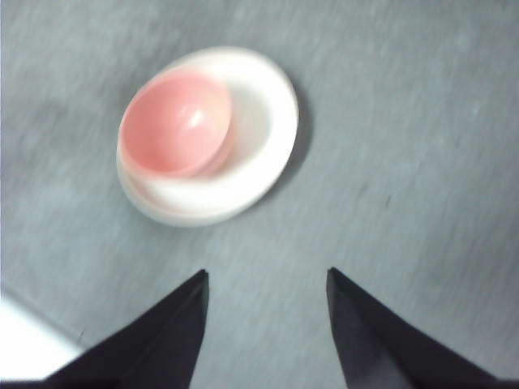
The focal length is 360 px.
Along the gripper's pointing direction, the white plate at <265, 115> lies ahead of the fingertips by 28 centimetres.
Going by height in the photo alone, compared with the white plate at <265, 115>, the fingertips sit lower.
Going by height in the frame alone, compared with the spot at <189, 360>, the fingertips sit higher.
